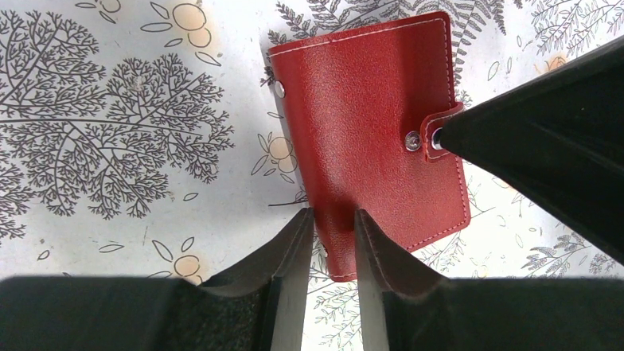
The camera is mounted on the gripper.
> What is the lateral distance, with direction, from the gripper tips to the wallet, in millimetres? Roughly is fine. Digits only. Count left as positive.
-12
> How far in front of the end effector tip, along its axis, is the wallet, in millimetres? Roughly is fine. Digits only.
35
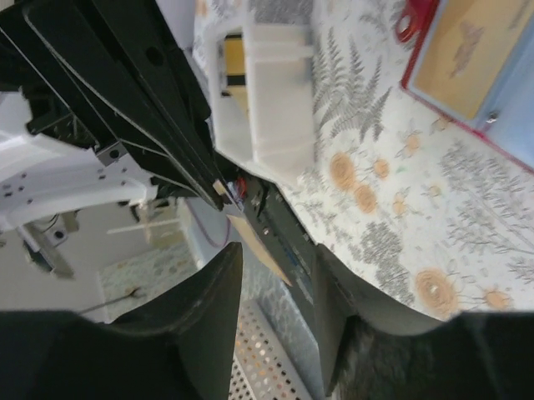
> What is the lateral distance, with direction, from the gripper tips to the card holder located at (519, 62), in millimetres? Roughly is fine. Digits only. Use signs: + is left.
-136
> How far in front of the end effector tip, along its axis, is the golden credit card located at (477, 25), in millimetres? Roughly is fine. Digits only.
139
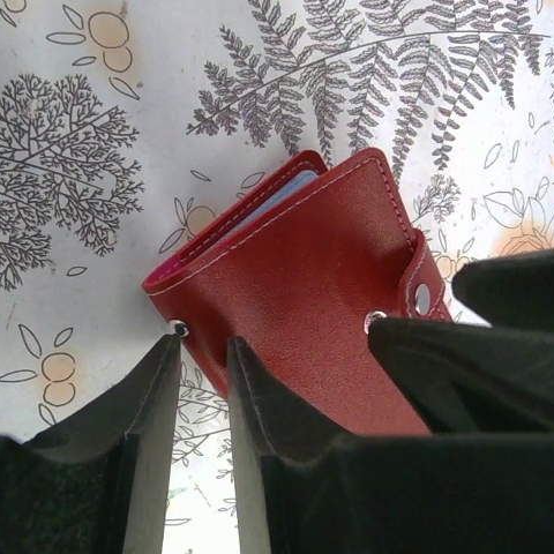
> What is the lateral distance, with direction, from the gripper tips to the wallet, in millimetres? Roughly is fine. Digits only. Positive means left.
-31
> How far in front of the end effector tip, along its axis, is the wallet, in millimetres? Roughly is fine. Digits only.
18
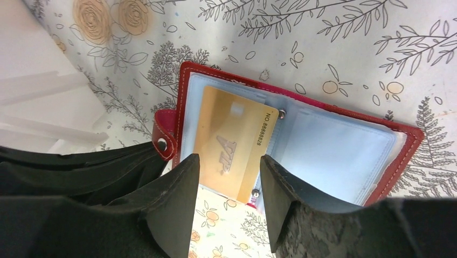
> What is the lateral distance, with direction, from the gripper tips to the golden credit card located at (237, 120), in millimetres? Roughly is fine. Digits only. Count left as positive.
-5
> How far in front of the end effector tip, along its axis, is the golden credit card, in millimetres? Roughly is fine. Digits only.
27
